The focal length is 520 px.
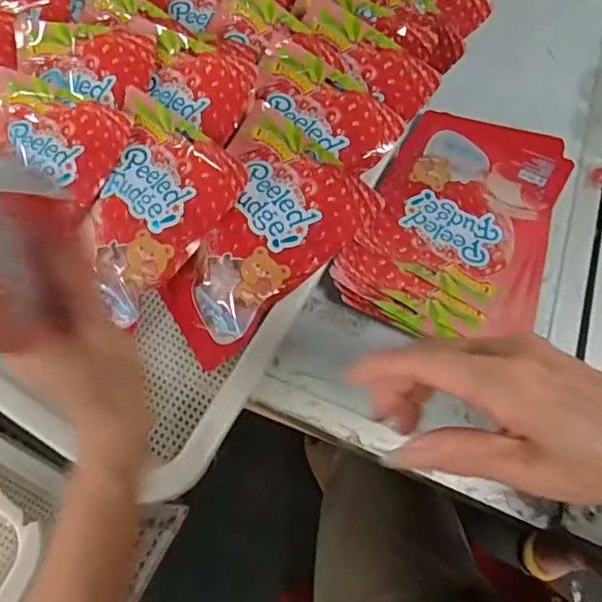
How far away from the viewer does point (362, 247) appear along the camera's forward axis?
1.669 feet

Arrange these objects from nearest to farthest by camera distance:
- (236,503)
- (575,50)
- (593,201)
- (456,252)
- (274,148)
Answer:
(274,148)
(456,252)
(593,201)
(575,50)
(236,503)

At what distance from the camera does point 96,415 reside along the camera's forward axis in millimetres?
282

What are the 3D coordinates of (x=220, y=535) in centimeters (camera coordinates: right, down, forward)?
(-16.7, 46.2, 111.4)

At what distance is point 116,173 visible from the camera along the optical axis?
468 mm

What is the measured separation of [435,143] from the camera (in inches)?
22.66

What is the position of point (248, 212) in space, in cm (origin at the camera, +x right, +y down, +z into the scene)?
(-4.7, -8.0, 44.8)

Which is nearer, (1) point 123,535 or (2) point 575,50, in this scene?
(1) point 123,535

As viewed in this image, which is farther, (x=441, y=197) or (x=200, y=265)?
(x=441, y=197)

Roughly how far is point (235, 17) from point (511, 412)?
1.584 ft

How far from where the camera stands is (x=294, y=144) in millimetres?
456

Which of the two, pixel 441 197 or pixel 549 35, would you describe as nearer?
pixel 441 197

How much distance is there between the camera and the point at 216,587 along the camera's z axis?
3.505 feet

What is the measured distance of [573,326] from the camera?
1.699 ft

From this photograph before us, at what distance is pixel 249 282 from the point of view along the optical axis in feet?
1.485

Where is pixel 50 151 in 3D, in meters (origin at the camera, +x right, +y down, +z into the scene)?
(-0.240, -0.144, 0.470)

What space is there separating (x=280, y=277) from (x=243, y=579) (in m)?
0.852

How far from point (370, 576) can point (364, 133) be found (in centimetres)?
42.6

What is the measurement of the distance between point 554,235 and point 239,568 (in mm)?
890

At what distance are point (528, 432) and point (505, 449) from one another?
12mm

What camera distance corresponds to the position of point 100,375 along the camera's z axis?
0.921ft

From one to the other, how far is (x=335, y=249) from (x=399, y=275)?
86 millimetres

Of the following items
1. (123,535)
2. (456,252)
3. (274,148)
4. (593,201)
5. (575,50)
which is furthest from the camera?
(575,50)
